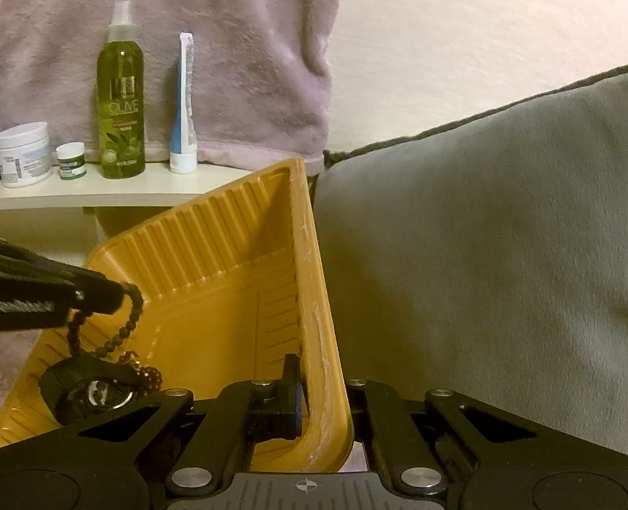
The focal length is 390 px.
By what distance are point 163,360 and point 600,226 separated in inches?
11.03

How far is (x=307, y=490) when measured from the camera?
5.3cm

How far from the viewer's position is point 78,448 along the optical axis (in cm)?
5.7

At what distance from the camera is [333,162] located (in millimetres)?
432

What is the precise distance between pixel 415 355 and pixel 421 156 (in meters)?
0.14

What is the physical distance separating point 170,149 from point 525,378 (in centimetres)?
36.1

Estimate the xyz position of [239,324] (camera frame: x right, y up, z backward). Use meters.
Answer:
(-0.048, -0.045, -0.248)

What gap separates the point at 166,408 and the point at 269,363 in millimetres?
134

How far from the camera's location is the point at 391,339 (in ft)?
0.76

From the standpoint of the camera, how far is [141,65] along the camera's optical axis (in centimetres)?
31.5

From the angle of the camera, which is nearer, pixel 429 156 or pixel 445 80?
pixel 429 156

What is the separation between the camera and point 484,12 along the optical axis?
388 mm

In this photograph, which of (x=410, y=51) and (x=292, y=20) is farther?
(x=410, y=51)

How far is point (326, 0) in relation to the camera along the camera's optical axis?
32.6cm

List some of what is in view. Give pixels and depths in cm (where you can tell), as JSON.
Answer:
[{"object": "dark bead bracelet", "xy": [130, 325]}, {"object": "orange tray", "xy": [223, 286]}, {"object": "black watch", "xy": [89, 388], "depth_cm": 19.9}]

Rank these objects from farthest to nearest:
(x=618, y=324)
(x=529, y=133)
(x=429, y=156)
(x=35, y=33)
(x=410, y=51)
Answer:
(x=410, y=51) > (x=35, y=33) > (x=429, y=156) > (x=529, y=133) > (x=618, y=324)

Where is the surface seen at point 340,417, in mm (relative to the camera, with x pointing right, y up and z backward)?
(7, -40, -90)

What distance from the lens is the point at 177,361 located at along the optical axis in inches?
9.66
